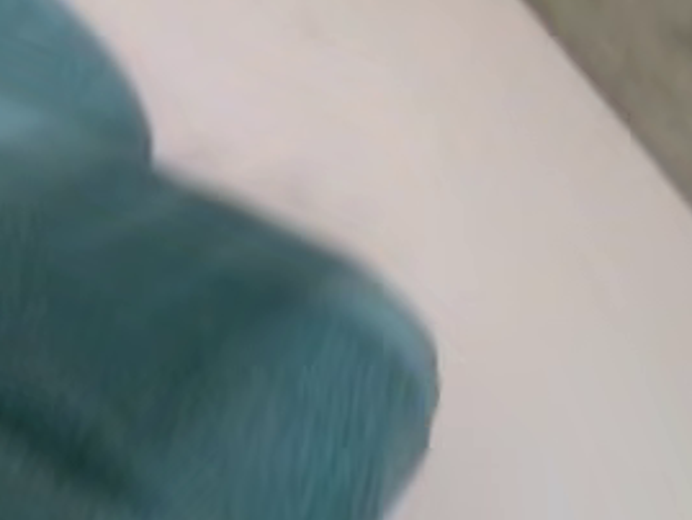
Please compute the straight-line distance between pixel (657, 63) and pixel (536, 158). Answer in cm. Roughly 14.5 cm.
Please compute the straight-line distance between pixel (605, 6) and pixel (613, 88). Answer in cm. Roughly 5.4 cm.
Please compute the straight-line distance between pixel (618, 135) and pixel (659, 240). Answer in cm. Roughly 7.7 cm.
